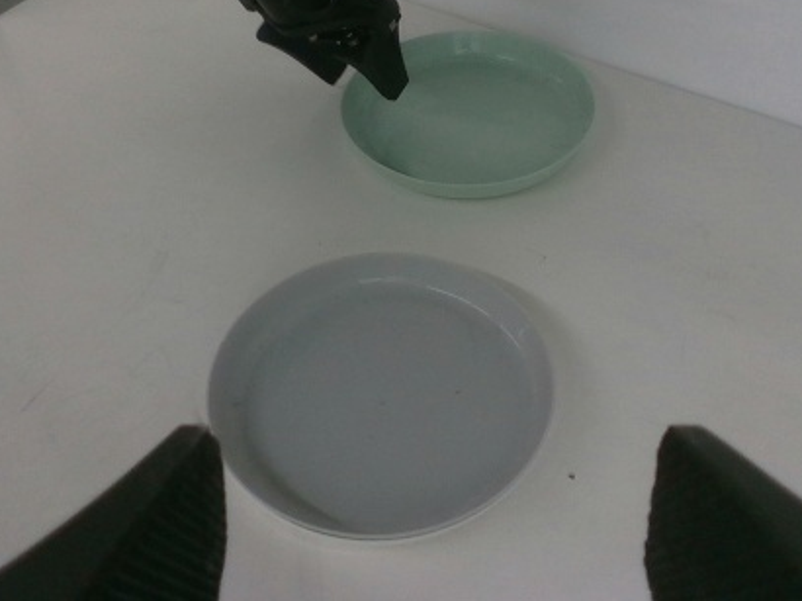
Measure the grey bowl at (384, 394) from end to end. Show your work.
True size ~ 18.5 cm
Opposite edges: (208, 397), (554, 397)
Apparent size = 554 - 208 = 346 px
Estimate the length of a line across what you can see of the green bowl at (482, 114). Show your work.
True size ~ 17.8 cm
Opposite edges: (341, 113), (593, 113)
Apparent size = 593 - 341 = 252 px
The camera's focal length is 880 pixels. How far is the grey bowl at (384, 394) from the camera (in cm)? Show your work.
Depth = focal length * true size / apparent size = 880 * 18.5 / 346 = 47.1 cm
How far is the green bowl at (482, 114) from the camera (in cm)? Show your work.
Depth = focal length * true size / apparent size = 880 * 17.8 / 252 = 62.2 cm
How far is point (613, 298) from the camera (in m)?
0.538
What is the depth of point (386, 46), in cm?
57.2
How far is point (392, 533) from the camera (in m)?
0.430
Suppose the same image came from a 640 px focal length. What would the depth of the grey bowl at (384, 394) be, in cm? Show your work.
Depth = focal length * true size / apparent size = 640 * 18.5 / 346 = 34.2 cm
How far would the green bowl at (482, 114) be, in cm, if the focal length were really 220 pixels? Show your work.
Depth = focal length * true size / apparent size = 220 * 17.8 / 252 = 15.5 cm
